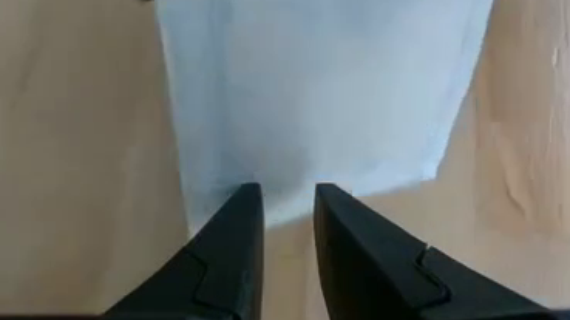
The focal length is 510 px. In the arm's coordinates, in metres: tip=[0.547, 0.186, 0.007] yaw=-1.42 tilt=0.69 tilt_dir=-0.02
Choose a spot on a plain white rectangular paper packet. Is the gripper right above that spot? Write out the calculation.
Plain white rectangular paper packet: at (320, 59)
Spot straight below the gripper: (294, 216)
Error right in the image ~ 0.000 m
Error up in the image ~ 0.025 m
Image right, in the arm's axes = (cos(yaw), sin(yaw)) = (cos(-1.42), sin(-1.42)) = (0.150, -0.989)
Image up, in the arm's axes = (-sin(yaw), cos(yaw)) = (0.989, 0.150)
Move = error right * image right + error up * image up = 0.000 * (0.150, -0.989) + 0.025 * (0.989, 0.150) = (0.025, 0.004) m
Target = tip + move = (0.547, 0.186) + (0.025, 0.004) = (0.572, 0.190) m
Length of the move = sqrt(0.025**2 + 0.004**2) = 0.025 m
Lined up (within 0.02 m)? 0.025 >= 0.02, so no
